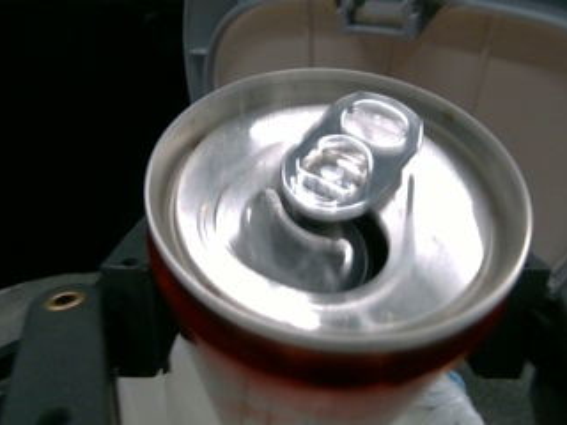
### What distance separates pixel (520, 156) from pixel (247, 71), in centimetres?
12.1

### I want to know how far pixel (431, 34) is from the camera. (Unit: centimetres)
13.2

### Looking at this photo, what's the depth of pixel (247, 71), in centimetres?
18.3

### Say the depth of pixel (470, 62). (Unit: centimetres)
13.1

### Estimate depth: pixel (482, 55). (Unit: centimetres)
12.8

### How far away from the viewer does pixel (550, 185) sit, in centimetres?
14.0

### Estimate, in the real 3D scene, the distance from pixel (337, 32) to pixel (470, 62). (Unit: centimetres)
4.9

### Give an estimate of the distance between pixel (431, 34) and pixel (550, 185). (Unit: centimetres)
6.9

